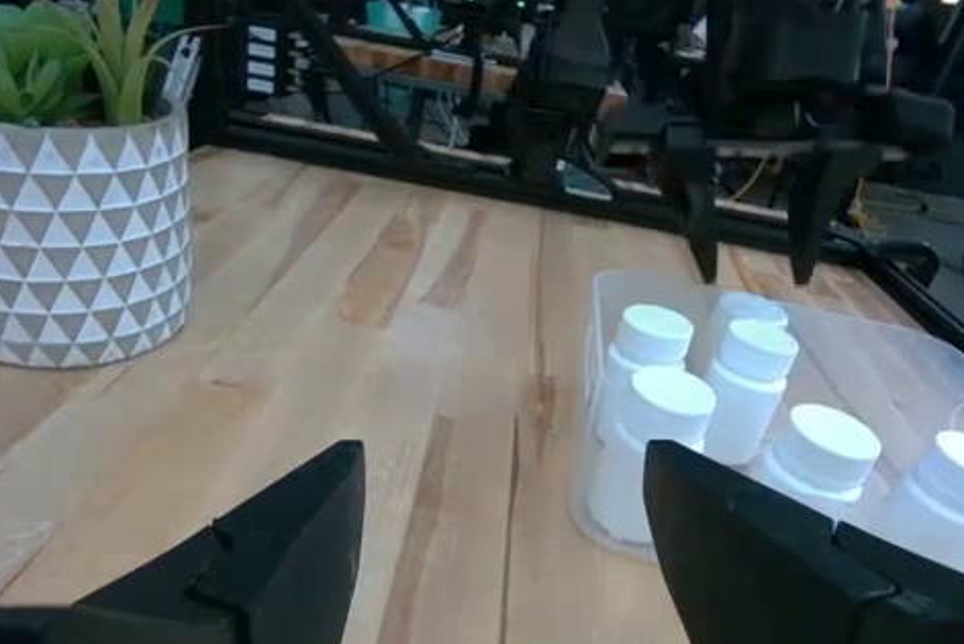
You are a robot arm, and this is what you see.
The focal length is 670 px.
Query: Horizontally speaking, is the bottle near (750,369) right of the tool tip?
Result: yes
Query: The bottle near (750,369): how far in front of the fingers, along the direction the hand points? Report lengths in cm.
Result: 20.1cm
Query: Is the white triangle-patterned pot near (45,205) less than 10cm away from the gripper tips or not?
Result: no
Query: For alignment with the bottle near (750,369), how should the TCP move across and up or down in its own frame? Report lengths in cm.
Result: right: 12.9cm, then down: 5.9cm
